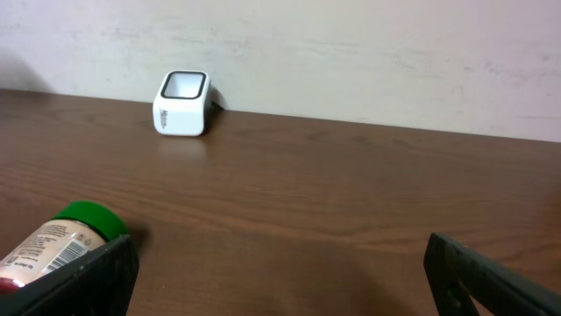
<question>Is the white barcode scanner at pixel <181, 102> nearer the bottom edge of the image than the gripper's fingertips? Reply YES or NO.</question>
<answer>NO</answer>
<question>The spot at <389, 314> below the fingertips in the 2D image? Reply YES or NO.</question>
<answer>YES</answer>
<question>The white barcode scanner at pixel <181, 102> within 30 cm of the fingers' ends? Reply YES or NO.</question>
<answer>NO</answer>
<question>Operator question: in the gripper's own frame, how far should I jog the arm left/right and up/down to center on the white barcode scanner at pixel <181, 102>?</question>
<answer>left 16.6 cm; down 4.5 cm</answer>
